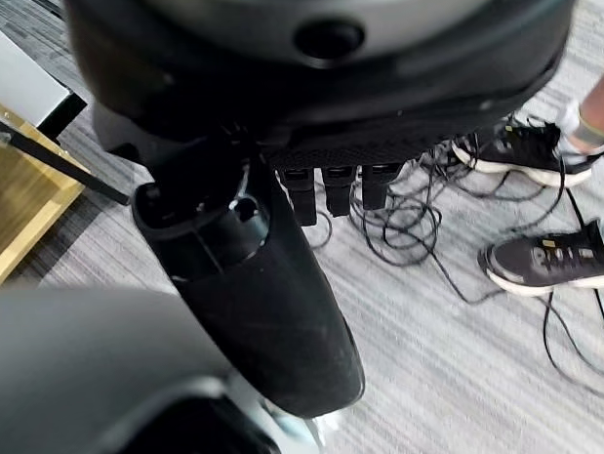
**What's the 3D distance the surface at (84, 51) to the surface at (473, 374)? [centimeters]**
62.8

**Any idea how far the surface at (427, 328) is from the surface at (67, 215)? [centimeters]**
81.8

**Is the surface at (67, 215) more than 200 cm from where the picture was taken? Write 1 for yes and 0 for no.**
0

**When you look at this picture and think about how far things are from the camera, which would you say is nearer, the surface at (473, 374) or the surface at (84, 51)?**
surface at (84, 51)

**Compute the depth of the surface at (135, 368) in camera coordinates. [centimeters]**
7.9

